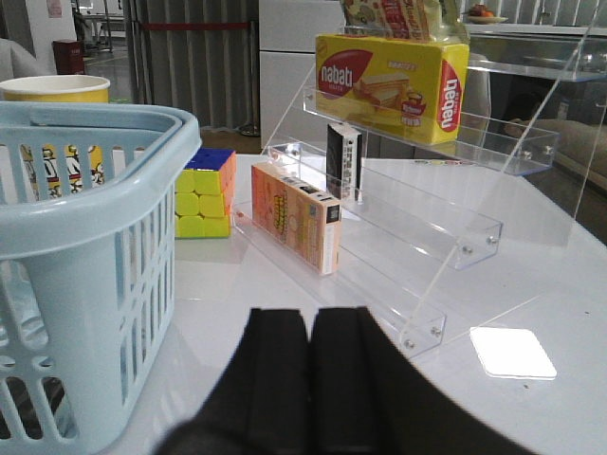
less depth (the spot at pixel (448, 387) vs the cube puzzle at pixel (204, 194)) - The spot at pixel (448, 387)
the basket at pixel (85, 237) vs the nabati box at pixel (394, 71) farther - The nabati box
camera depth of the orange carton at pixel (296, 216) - 507 millimetres
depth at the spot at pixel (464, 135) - 458 millimetres
